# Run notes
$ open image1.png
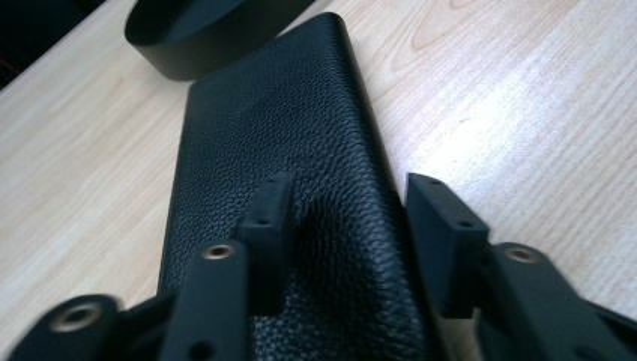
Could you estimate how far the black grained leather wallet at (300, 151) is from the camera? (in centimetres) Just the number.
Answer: 11.6
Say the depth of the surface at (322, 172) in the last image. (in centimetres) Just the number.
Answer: 10.4
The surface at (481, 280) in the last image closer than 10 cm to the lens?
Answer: Yes
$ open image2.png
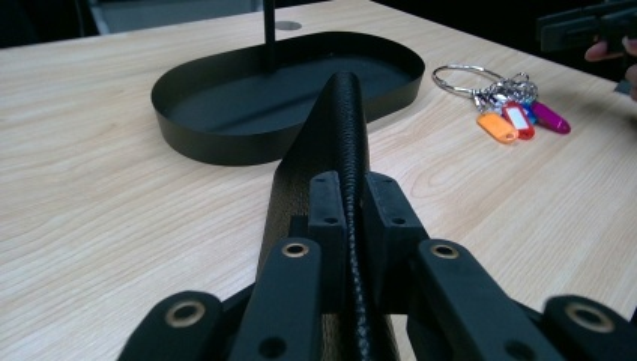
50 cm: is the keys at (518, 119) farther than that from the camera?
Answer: No
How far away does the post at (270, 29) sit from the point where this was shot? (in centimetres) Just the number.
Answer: 35.0
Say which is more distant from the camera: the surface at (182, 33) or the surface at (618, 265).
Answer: surface at (182, 33)
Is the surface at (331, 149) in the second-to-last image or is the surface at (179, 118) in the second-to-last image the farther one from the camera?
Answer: surface at (179, 118) in the second-to-last image
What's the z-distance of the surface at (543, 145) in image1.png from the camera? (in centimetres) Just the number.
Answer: 10.8
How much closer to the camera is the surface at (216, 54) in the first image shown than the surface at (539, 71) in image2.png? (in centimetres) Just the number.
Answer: 24.2
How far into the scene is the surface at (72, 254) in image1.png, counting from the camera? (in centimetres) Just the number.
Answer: 18.3
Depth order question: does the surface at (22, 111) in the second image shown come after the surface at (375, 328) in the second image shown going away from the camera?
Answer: Yes
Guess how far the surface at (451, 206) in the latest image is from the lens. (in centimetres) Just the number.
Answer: 24.3
